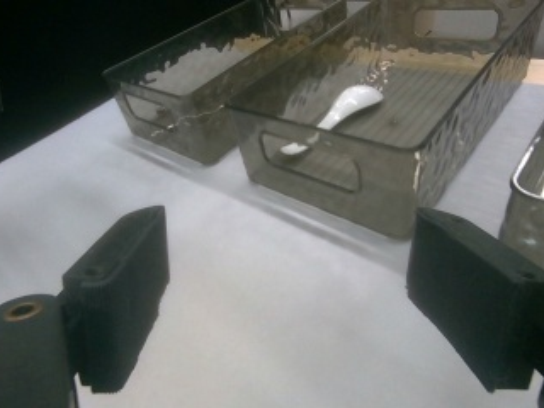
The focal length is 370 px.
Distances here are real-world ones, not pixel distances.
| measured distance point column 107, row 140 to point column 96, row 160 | 0.04 m |
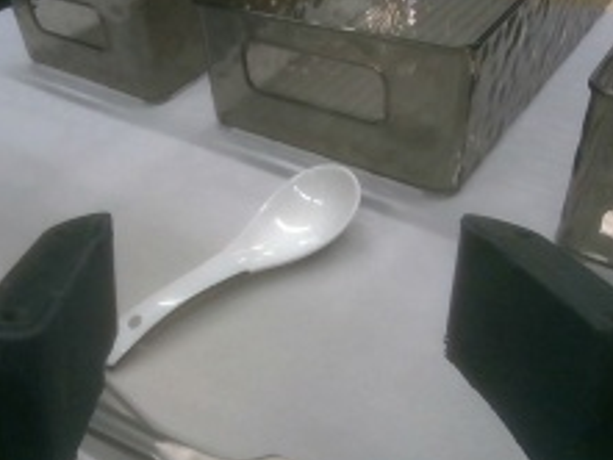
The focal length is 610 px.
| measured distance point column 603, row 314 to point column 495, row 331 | 0.02 m |
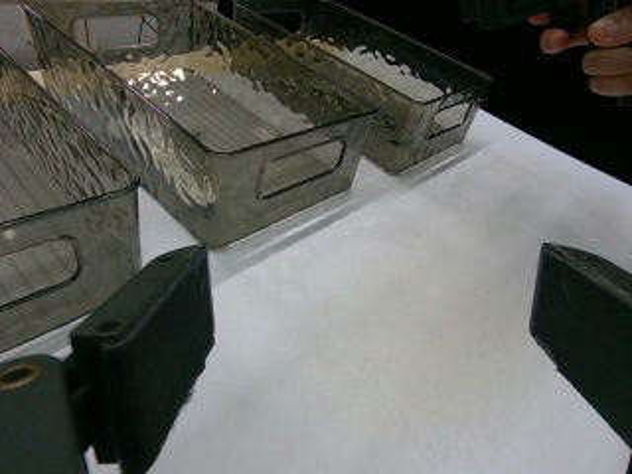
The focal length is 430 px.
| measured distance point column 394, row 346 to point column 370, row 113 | 0.17 m |
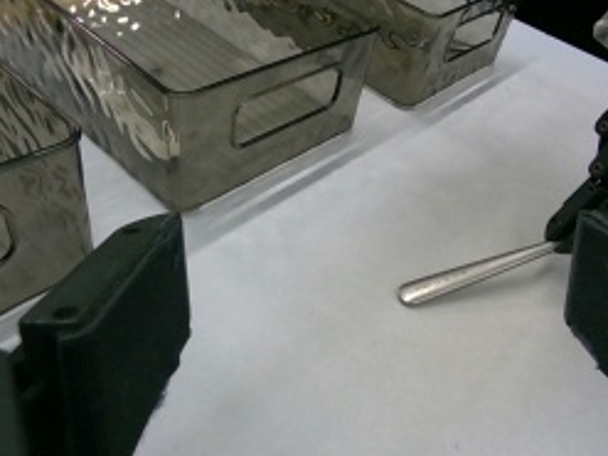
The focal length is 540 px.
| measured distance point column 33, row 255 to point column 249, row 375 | 0.10 m |
